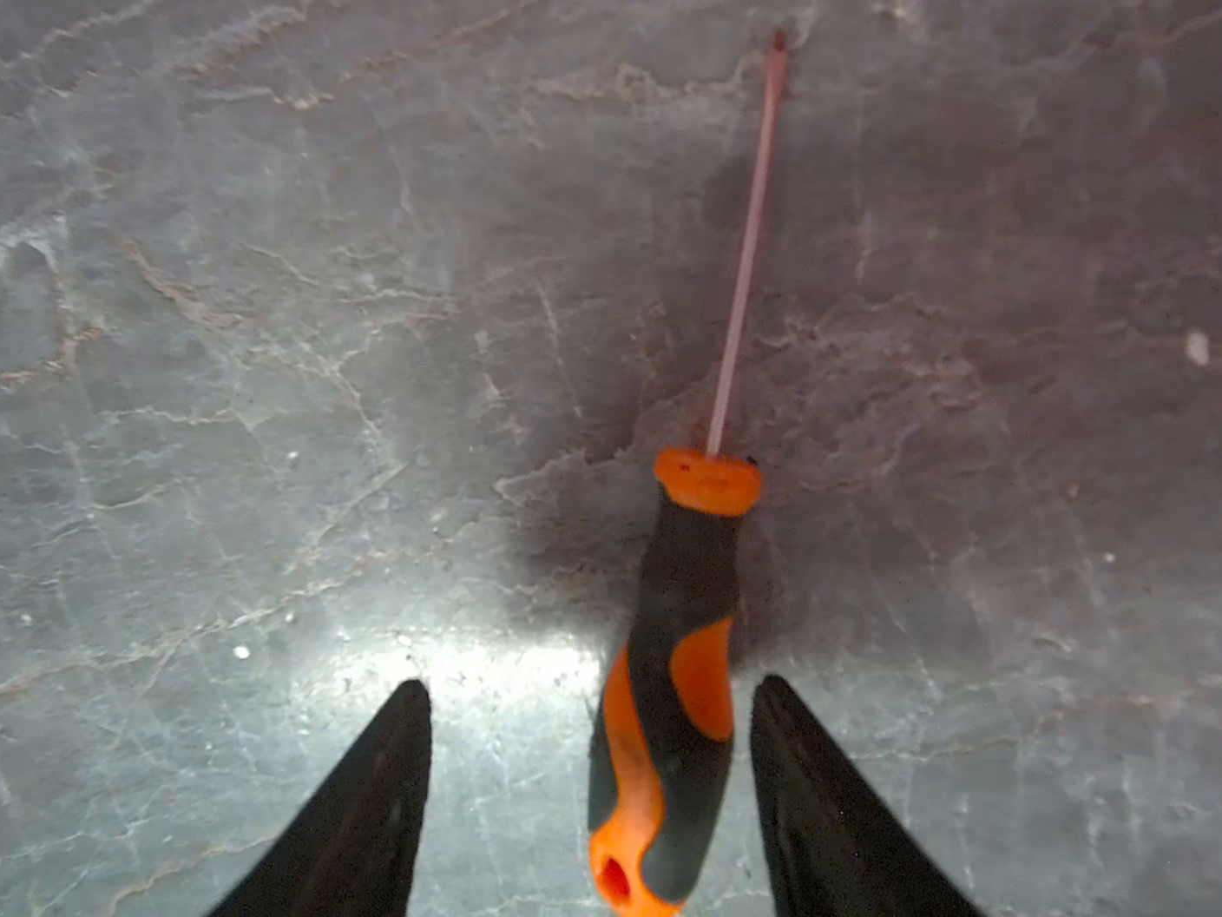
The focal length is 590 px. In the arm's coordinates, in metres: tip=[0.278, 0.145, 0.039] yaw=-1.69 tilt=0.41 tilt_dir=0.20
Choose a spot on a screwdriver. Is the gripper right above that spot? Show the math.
Screwdriver: pixel (660, 755)
Going straight down, the gripper lands at: (596, 624)
Error right in the picture ≈ 0.013 m
Error up in the picture ≈ -0.010 m
Picture right, in the arm's axes = (cos(yaw), sin(yaw)) = (cos(-1.69), sin(-1.69)) = (-0.119, -0.993)
Picture up, in the arm's axes = (-sin(yaw), cos(yaw)) = (0.993, -0.119)
Move = error right * picture right + error up * picture up = 0.013 * (-0.119, -0.993) + (-0.010) * (0.993, -0.119) = (-0.011, -0.012) m
Target = tip + move = (0.278, 0.145) + (-0.011, -0.012) = (0.267, 0.133) m
Distance to move = sqrt((-0.011)^2 + (-0.012)^2) = 0.016 m
Lined up (within 0.02 m)? 0.016 < 0.02, so yes
